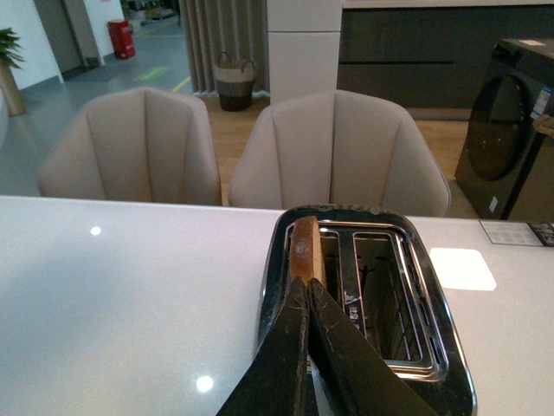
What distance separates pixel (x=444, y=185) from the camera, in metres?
Roughly 0.759 metres from the viewpoint.
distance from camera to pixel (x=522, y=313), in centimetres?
Depth: 50.0 centimetres.
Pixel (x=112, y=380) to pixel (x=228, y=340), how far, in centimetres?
Roughly 15.1 centimetres.
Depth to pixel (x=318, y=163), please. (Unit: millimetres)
I'd estimate 846 millimetres.
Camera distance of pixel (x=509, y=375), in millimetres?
Roughly 425 millimetres from the viewpoint.
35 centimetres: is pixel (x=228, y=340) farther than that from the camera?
yes
